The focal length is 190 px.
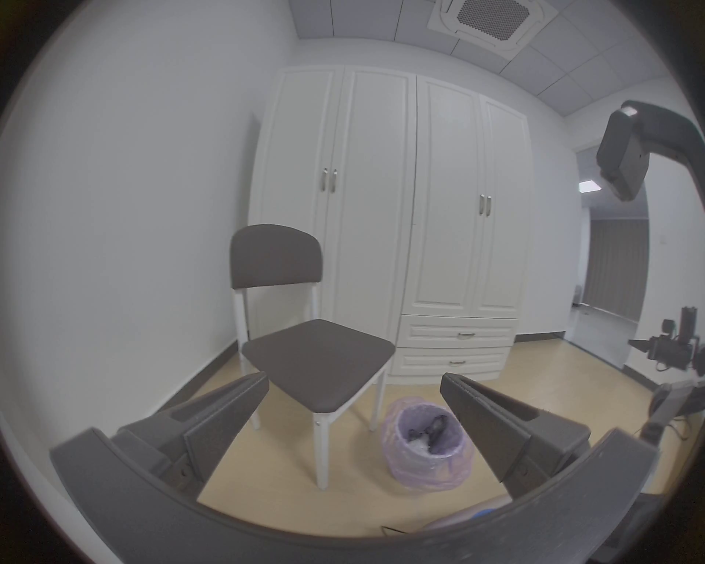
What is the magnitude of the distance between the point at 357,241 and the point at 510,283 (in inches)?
35.73

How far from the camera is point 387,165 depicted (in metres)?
0.79

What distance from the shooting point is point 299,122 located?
748mm

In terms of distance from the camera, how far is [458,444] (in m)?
0.40

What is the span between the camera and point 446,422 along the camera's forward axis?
50.9 cm

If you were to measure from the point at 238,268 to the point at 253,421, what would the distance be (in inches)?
24.03

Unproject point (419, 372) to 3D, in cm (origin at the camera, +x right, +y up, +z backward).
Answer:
(38.6, -51.2, -99.3)

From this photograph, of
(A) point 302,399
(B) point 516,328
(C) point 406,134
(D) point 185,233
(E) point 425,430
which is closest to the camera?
(A) point 302,399

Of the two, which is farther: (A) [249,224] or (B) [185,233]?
(A) [249,224]

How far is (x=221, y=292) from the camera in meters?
0.97

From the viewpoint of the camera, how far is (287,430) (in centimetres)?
64.2

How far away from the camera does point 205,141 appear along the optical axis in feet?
2.08

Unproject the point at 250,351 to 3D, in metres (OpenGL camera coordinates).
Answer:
(-0.292, -0.197, -0.494)

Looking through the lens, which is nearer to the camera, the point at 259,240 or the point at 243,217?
the point at 259,240

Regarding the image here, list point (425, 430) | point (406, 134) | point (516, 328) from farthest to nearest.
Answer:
point (516, 328), point (406, 134), point (425, 430)

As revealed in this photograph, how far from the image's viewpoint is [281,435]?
24.06 inches

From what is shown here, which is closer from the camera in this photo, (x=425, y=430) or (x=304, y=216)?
(x=425, y=430)

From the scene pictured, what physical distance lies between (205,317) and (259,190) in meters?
0.71

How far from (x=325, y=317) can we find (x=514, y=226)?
1152mm

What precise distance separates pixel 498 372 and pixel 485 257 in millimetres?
792

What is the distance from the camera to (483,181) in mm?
795

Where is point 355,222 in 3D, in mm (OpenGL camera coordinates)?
(15, 276, -845)

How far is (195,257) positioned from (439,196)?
1.21 metres
